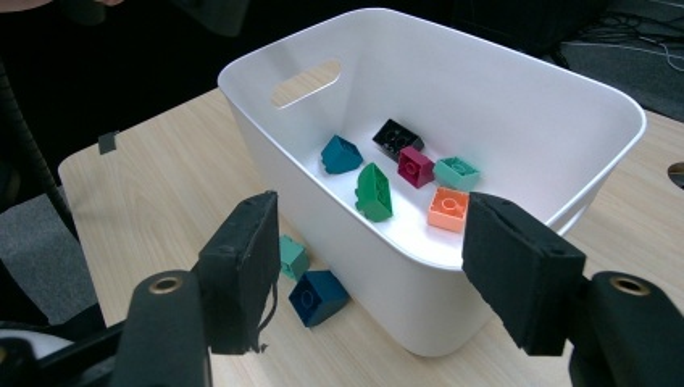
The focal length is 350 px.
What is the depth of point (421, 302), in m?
0.182
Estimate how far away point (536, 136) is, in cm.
27.1
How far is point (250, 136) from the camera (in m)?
0.259
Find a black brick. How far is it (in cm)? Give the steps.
Pixel: (396, 137)
Edge pixels: (385, 153), (408, 130)
Size in the image = sqrt((408 - 385)^2 + (153 - 130)^2) = 33 px
Real size ≈ 3.5 cm
Distance = focal length * real size / size in the image = 350 * 3.5 / 33 = 37.1 cm
